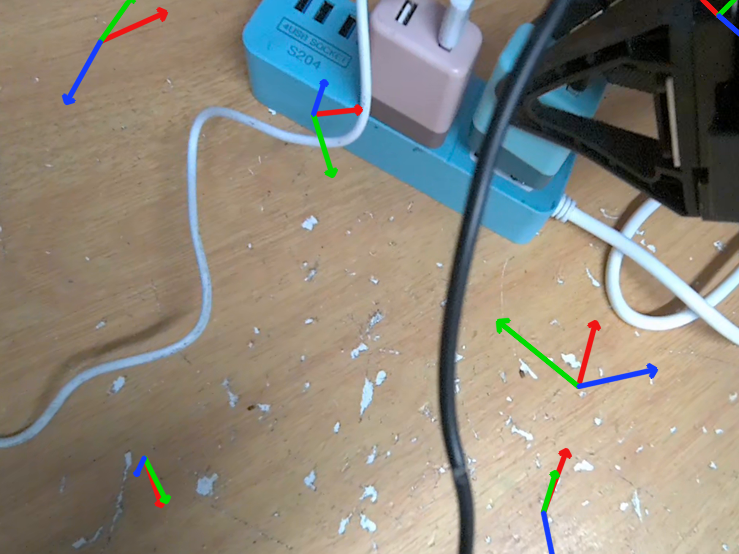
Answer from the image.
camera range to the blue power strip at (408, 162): 24 centimeters
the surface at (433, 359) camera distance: 23 centimeters
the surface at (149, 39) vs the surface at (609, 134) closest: the surface at (609, 134)
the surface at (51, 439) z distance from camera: 21 centimeters
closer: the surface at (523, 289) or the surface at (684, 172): the surface at (684, 172)
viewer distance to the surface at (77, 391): 21 centimeters
